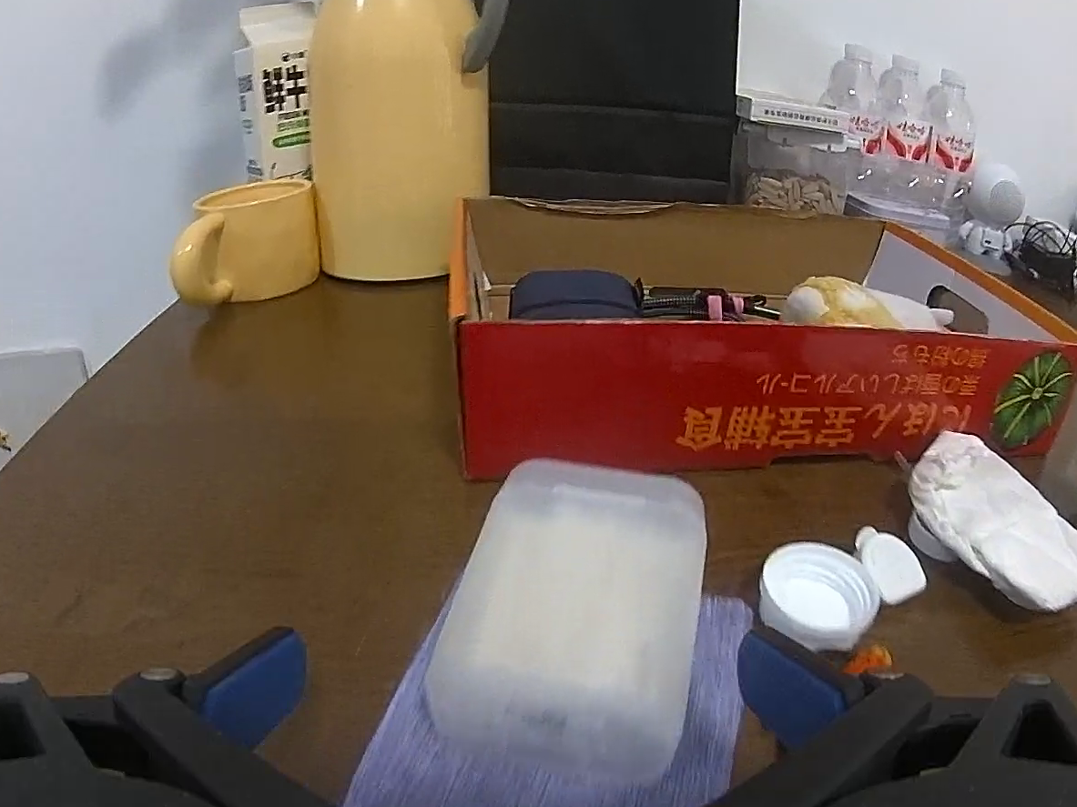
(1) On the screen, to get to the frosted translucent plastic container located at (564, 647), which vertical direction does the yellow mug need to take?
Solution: down
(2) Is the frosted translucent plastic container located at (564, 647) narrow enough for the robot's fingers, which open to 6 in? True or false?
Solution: true
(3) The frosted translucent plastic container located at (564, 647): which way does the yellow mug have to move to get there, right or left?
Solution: right
